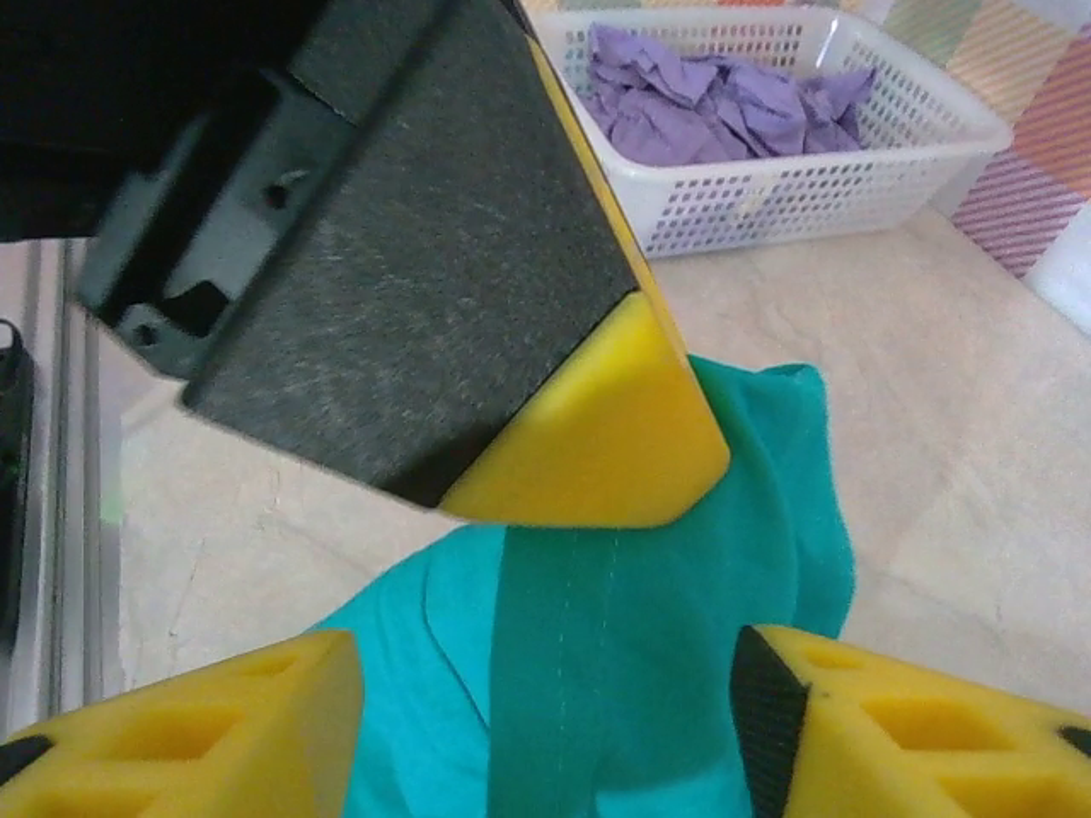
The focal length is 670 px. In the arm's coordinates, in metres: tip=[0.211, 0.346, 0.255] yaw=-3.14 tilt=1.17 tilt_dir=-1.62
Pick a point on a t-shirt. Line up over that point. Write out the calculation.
T-shirt: at (631, 633)
Spot straight below the gripper: (548, 664)
Error right in the image ≈ 0.012 m
Error up in the image ≈ 0.005 m
Image right, in the arm's axes = (cos(yaw), sin(yaw)) = (cos(-3.14), sin(-3.14)) = (-1.000, -0.002)
Image up, in the arm's axes = (-sin(yaw), cos(yaw)) = (0.002, -1.000)
Move = error right × image right + error up × image up = 0.012 × (-1.000, -0.002) + 0.005 × (0.002, -1.000) = (-0.012, -0.005) m
Target = tip + move = (0.211, 0.346) + (-0.012, -0.005) = (0.199, 0.341) m
Distance to move = √((-0.012)² + (-0.005)²) = 0.013 m
Lined up already (within 0.02 m)? 0.013 < 0.02, so yes
